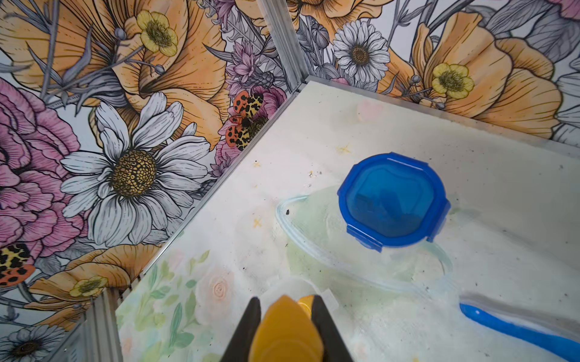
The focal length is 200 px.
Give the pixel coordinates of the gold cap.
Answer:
(284, 326)

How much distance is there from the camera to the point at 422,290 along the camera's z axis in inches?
10.19

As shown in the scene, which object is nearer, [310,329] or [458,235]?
[310,329]

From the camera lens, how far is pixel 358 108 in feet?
1.364

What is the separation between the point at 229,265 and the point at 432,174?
347 millimetres

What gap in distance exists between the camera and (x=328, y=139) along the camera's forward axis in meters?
0.416

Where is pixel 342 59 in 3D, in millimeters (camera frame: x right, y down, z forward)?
(123, -259, 434)

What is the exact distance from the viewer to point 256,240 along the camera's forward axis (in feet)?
1.259

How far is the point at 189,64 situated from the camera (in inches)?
15.08

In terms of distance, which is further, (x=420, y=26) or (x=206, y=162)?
(x=206, y=162)

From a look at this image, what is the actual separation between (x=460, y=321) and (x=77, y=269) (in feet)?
2.208

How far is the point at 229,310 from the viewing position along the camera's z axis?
350 millimetres

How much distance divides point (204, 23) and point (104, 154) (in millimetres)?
285

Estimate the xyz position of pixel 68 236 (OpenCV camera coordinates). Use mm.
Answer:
(-413, 83, 388)

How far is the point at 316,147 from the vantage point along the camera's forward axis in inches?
16.57

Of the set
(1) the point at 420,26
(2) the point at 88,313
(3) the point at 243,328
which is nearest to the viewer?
(3) the point at 243,328

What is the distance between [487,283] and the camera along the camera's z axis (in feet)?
0.784

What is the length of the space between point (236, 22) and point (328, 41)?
190mm

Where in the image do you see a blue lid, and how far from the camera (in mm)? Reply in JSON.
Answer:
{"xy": [391, 200], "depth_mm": 180}
